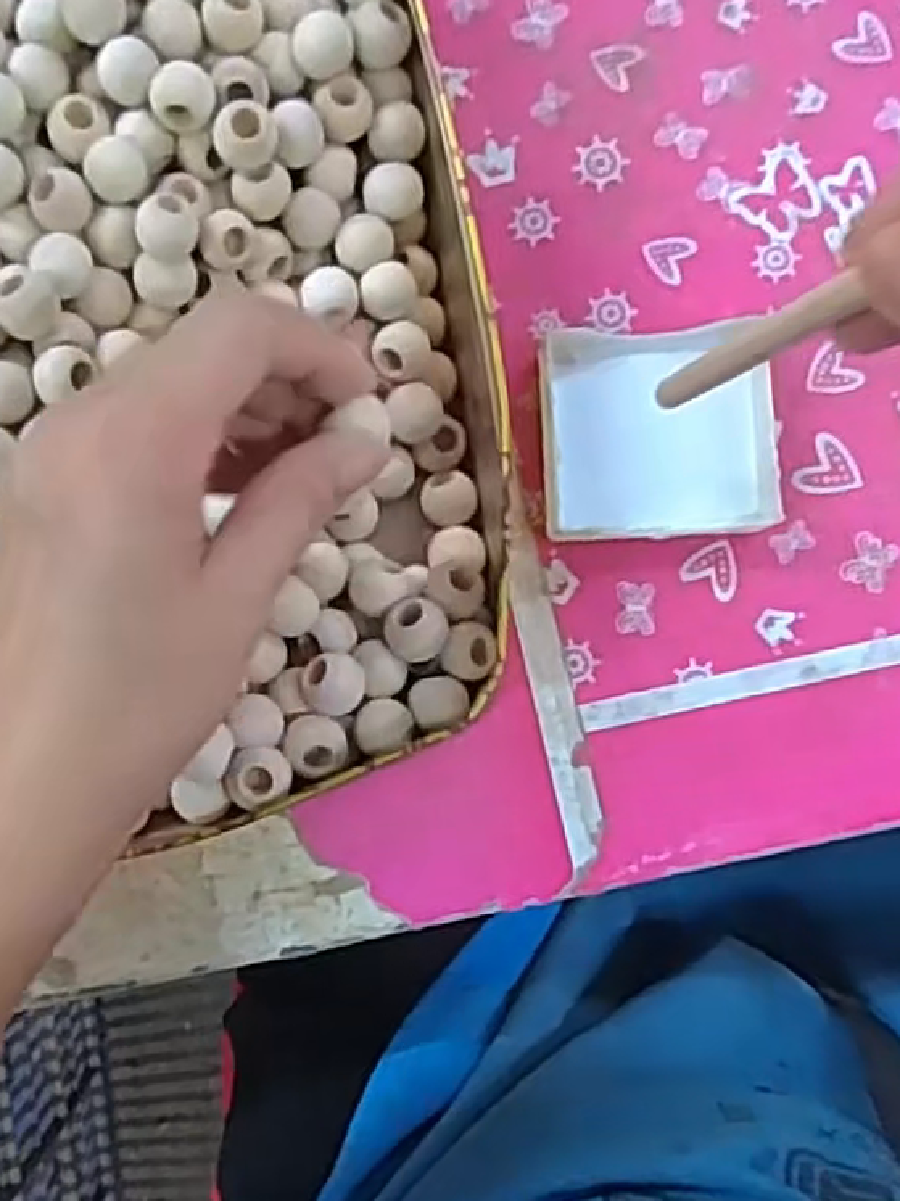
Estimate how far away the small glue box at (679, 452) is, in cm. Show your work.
Edge pixels: (541, 428), (778, 428)
Real size ≈ 8.2 cm
Size in the image = 778 - 541 = 237 px
Focal length ≈ 1080 px
Distance = focal length × real size / size in the image = 1080 × 8.2 / 237 = 37.4 cm
